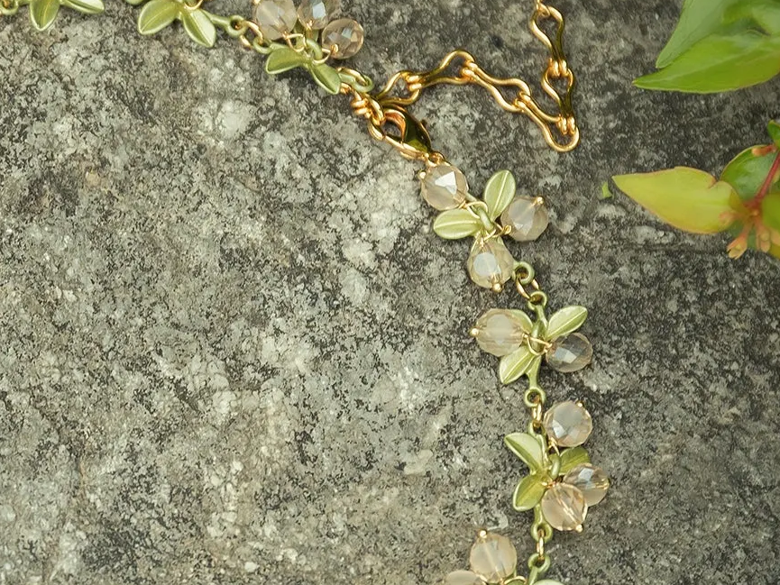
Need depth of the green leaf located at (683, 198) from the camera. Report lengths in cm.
27.4 centimeters.
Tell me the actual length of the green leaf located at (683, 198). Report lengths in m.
0.017 meters.
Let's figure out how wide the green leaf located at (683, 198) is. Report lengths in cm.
0.8 centimeters.
